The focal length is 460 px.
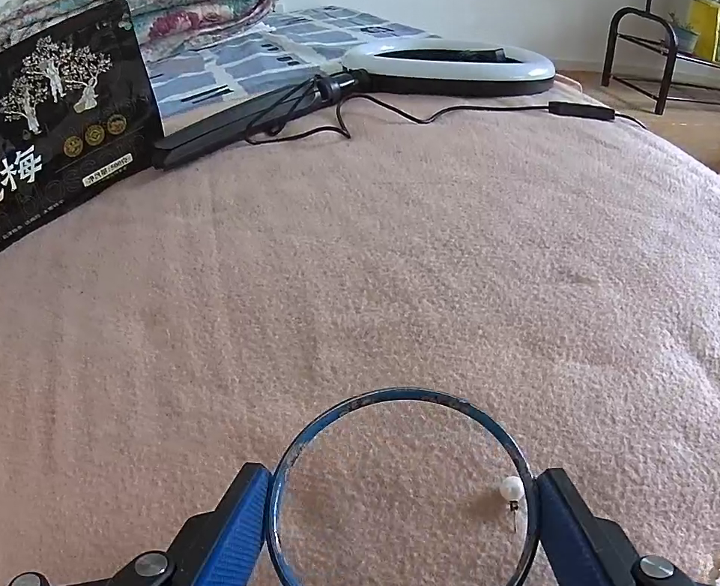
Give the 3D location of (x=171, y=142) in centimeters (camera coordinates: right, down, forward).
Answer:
(-15.0, -12.2, 33.2)

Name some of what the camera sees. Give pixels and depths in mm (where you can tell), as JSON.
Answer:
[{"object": "black snack bag", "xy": [23, 136]}, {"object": "blue bangle", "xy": [401, 517]}, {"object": "blanket", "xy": [473, 270], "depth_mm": 221}]

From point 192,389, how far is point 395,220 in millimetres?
143

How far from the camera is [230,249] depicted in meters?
0.251

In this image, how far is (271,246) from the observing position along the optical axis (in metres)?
0.248

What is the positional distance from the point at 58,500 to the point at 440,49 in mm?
657

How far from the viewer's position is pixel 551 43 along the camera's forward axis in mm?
1670

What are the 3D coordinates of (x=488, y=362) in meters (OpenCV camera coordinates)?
(0.051, 0.027, 0.177)

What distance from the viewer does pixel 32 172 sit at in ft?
0.969

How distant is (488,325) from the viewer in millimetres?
193

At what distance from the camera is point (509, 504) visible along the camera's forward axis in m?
0.131

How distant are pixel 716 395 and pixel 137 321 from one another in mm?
276

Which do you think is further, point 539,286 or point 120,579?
point 539,286

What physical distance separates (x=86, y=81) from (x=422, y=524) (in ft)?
1.258

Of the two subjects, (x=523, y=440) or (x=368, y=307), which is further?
(x=368, y=307)

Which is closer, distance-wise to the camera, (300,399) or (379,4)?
(300,399)

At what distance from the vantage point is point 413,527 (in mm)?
130

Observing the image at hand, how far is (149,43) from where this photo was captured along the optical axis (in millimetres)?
852
